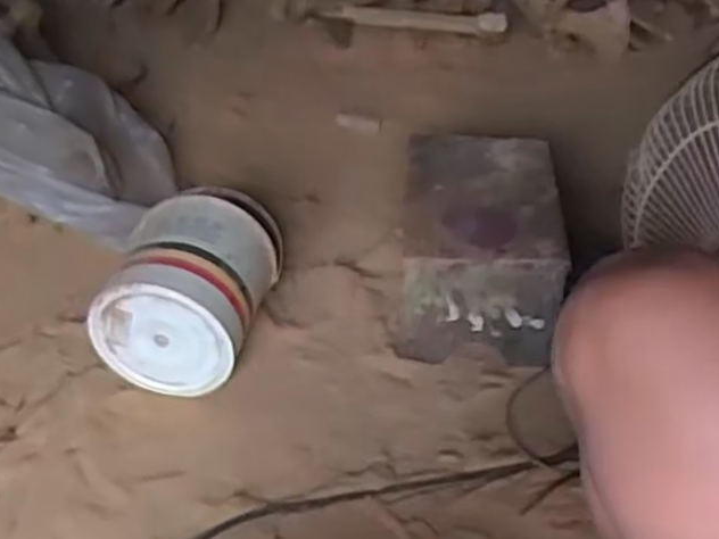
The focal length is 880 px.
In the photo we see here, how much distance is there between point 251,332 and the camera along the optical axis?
1.118 m

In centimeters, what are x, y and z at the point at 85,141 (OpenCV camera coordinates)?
(-37.7, -17.6, 120.5)

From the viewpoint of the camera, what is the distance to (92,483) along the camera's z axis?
934mm

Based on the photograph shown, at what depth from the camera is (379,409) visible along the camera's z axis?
1.048 m

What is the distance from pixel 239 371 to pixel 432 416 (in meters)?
0.242

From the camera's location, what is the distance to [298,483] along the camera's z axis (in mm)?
961

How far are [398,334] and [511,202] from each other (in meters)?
0.219

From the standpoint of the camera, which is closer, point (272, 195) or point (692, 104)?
point (692, 104)

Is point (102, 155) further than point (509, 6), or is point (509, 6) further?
point (509, 6)

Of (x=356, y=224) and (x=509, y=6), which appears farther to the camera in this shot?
(x=509, y=6)

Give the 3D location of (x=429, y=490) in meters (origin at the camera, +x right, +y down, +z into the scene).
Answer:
(0.075, 0.239, 0.948)

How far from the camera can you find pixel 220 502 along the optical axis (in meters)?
0.915

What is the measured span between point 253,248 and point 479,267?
10.66 inches

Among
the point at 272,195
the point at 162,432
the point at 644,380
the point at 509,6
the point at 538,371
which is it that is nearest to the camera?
the point at 644,380

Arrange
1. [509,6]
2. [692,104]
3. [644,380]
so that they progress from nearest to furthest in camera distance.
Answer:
[644,380] → [692,104] → [509,6]

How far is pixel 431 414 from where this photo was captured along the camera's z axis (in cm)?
104.0

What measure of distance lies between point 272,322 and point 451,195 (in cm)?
28.7

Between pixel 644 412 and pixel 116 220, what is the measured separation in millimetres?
960

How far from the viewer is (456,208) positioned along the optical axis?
1104mm

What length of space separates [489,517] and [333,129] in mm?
817

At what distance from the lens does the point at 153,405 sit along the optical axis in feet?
3.420

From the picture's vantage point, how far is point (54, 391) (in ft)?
3.382

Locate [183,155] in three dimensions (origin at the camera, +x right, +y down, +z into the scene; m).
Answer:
(-0.296, -0.192, 1.474)
